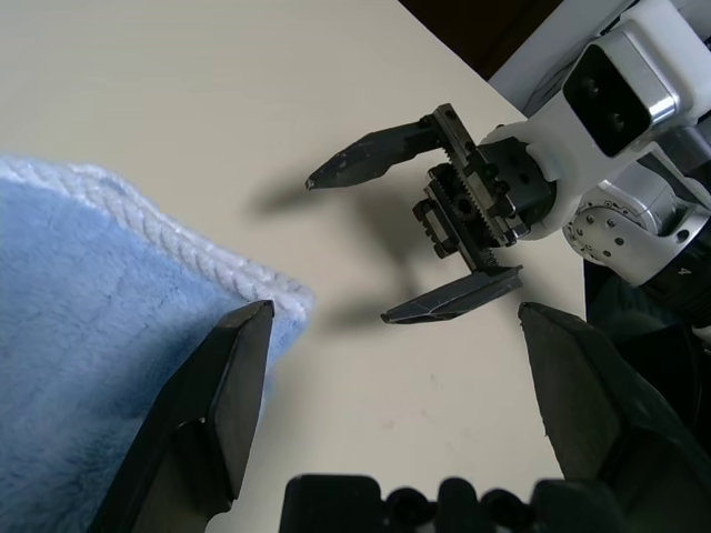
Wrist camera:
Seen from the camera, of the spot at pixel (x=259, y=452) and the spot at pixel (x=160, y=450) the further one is the spot at pixel (x=259, y=452).
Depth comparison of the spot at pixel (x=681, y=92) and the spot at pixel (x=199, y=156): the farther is the spot at pixel (x=199, y=156).
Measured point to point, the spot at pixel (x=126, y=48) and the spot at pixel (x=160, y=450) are 28.5 cm apart.
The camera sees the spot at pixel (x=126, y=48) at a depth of 27.0 cm.
